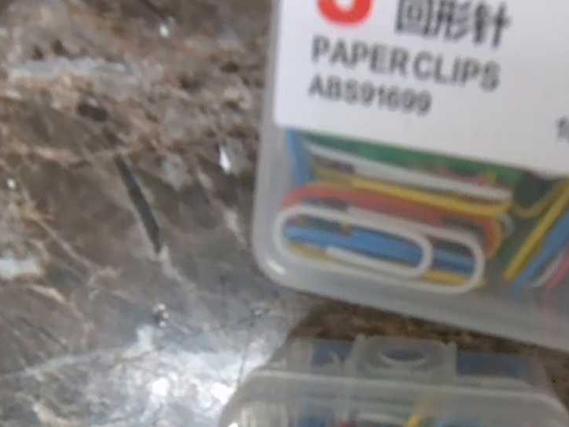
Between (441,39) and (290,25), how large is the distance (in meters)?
0.017

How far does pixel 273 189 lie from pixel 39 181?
0.057 m

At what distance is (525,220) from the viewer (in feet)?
0.192

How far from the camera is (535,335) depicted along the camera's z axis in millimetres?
62

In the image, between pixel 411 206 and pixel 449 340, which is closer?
pixel 411 206

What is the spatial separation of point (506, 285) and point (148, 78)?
0.066m

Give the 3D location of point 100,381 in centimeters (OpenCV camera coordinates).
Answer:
(-3.5, 3.2, 11.1)

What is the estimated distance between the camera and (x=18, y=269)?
11.2cm

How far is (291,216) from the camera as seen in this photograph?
0.224ft

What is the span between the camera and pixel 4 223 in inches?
4.36

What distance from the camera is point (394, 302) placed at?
6.8 cm

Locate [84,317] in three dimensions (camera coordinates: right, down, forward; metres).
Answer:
(-0.037, 0.019, 0.109)

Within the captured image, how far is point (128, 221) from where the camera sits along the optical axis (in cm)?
10.2

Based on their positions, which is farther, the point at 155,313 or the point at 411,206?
the point at 155,313

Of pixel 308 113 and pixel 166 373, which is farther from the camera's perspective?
pixel 166 373

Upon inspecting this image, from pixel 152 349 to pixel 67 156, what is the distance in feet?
0.116

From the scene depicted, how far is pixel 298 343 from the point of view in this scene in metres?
0.093

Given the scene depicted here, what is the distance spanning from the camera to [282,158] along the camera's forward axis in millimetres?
66

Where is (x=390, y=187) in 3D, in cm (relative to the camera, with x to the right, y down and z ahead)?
(1.3, -0.3, 6.3)

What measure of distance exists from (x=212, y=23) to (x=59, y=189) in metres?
0.040
